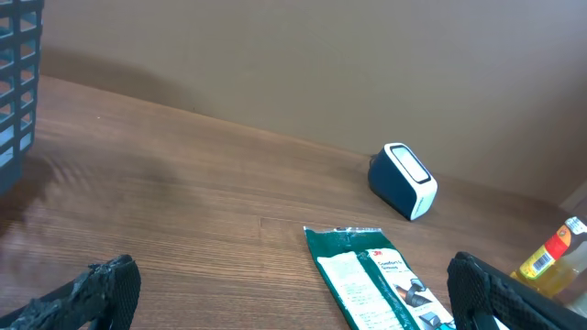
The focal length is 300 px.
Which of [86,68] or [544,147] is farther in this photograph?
[544,147]

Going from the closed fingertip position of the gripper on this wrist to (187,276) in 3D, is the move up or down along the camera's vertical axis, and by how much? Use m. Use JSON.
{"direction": "down", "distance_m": 0.069}

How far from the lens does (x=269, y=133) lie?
621mm

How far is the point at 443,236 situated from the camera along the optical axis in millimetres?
502

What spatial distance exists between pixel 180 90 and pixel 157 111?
0.210ft

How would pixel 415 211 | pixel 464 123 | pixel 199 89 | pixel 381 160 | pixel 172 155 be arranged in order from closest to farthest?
pixel 172 155 < pixel 415 211 < pixel 381 160 < pixel 199 89 < pixel 464 123

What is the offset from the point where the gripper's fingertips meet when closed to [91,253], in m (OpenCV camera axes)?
(-0.179, 0.044, 0.166)

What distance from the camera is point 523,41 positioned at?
603 mm

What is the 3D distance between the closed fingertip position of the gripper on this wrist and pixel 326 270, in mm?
260

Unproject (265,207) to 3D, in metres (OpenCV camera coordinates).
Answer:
(-0.039, 0.057, 0.403)

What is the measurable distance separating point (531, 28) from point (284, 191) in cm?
59.8

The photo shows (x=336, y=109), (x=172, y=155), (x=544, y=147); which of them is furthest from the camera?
(x=544, y=147)

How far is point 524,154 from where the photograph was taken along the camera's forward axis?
2.542 ft

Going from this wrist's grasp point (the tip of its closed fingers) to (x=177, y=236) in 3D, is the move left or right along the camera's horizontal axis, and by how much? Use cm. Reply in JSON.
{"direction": "left", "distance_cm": 12.1}

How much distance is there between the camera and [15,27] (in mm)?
223

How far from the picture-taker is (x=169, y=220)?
32.5 centimetres

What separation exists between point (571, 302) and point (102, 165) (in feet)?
2.350

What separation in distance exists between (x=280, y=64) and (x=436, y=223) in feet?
1.346

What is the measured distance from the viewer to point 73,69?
1.713ft

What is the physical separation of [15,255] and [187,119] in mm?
347

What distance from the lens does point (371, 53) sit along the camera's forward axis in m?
0.576

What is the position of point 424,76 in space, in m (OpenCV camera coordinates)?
(0.270, -0.185, 0.616)

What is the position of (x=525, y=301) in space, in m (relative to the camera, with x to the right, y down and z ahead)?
(0.051, 0.030, 0.066)

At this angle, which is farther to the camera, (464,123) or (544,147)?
(544,147)

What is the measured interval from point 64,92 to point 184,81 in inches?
7.48

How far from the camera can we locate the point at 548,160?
0.799 meters
